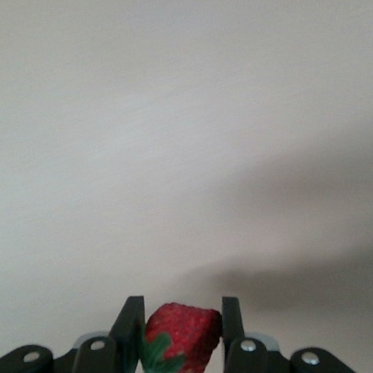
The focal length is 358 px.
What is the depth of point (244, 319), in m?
0.213
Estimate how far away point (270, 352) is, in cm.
12.4
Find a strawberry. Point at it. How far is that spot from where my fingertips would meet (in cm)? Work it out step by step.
Where the fingertips would meet: pixel (184, 317), depth ≈ 16.4 cm
Strawberry: pixel (183, 337), depth ≈ 13.0 cm
Forward = object depth - fingertip depth = 13.0 - 16.4 = -3.4 cm
Right of the fingertips ≈ 0.2 cm
Down from the fingertips ≈ -0.5 cm
Distance = sqrt(forward^2 + right^2 + down^2) = sqrt((-3.4)^2 + 0.2^2 + (-0.5)^2) = 3.4 cm
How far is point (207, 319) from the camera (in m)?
0.138
